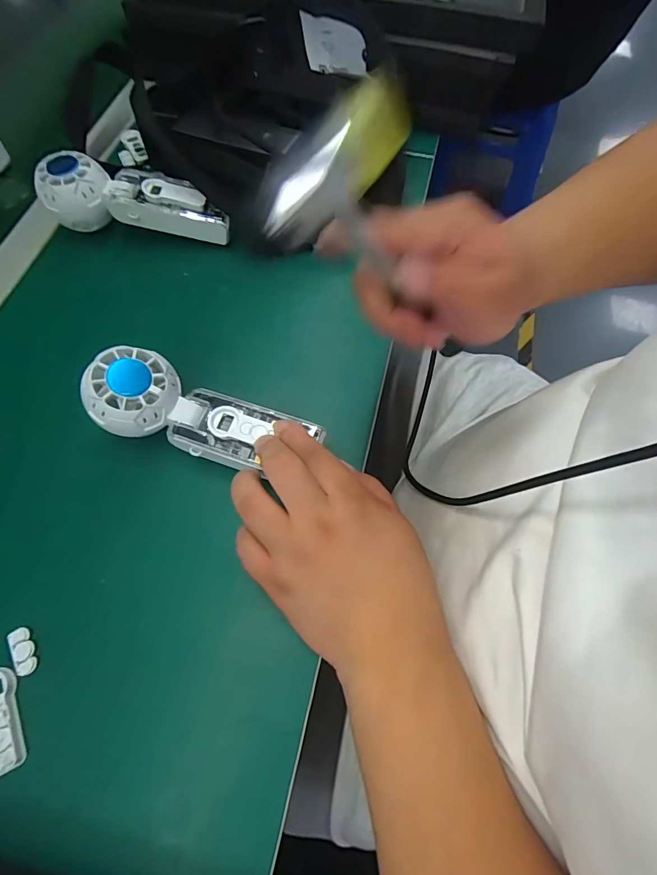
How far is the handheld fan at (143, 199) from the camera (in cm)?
39.3
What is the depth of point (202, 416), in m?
0.29
